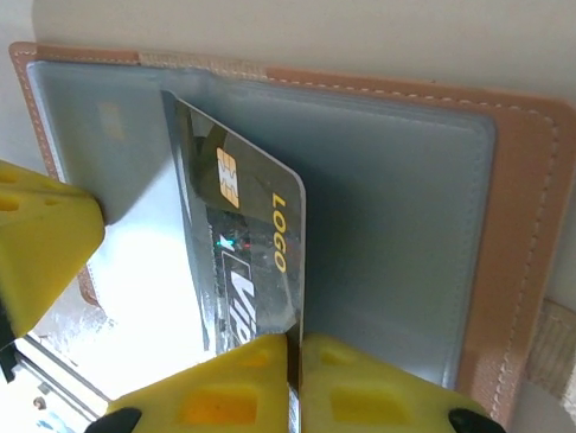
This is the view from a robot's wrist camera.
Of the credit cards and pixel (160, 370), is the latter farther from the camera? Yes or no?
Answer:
Yes.
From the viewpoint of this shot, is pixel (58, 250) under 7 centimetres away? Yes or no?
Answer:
No.
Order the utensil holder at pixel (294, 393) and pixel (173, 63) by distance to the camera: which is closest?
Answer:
I can't find the utensil holder in this picture.
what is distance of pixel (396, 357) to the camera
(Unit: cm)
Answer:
11.4 centimetres.
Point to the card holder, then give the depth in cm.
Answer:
(410, 204), 9.3 centimetres
